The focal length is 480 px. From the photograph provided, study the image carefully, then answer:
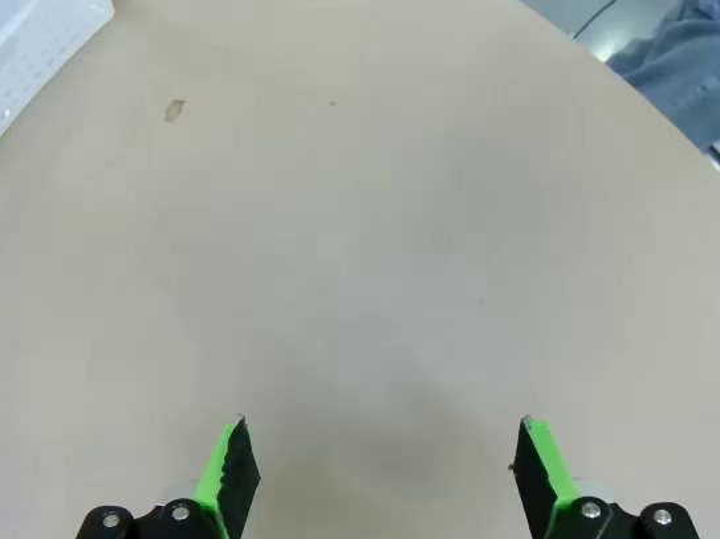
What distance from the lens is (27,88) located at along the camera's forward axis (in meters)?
0.256

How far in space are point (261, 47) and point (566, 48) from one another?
8.75 inches

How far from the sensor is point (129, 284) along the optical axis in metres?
0.245

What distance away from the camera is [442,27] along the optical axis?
0.304m

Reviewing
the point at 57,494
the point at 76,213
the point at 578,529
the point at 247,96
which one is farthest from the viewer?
the point at 247,96

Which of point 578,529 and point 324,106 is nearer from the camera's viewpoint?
point 578,529

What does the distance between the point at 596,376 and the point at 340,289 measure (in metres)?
0.162

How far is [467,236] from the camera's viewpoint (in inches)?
10.66

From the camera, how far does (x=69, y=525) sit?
21.1 centimetres

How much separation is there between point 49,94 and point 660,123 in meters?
0.448

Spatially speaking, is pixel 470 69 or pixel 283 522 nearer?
pixel 283 522

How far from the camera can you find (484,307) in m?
0.263

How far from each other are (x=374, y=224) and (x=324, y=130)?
65 mm

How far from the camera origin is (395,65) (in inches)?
11.50

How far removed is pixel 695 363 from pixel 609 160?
0.154 m

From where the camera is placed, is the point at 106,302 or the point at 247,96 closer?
the point at 106,302

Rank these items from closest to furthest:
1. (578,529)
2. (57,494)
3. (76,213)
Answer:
(578,529) → (57,494) → (76,213)

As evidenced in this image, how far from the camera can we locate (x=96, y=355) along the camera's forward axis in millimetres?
235

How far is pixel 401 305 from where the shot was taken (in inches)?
10.16

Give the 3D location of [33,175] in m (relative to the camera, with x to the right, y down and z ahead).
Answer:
(-0.208, -0.062, 0.253)

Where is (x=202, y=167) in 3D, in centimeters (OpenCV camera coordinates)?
(-9.1, -5.9, 26.4)

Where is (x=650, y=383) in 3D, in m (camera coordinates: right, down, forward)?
(0.187, 0.072, 0.264)

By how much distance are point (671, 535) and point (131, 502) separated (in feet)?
0.819
